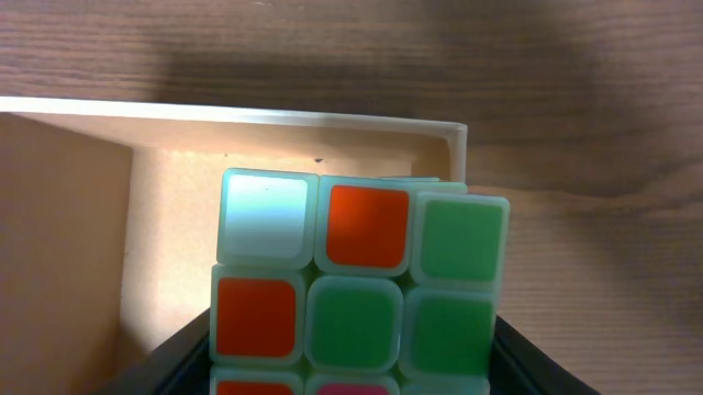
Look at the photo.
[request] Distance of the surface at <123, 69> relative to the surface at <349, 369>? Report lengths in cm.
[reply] 24.7 cm.
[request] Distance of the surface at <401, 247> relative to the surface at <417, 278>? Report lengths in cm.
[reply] 0.7 cm.
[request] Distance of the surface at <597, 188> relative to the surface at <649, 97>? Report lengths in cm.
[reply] 6.9 cm.
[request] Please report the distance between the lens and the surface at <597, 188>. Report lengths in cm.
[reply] 22.6 cm.
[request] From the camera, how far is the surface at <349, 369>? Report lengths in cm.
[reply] 7.2 cm.
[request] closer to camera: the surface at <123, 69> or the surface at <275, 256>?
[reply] The surface at <275, 256>.
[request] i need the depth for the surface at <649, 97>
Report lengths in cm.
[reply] 22.8 cm.
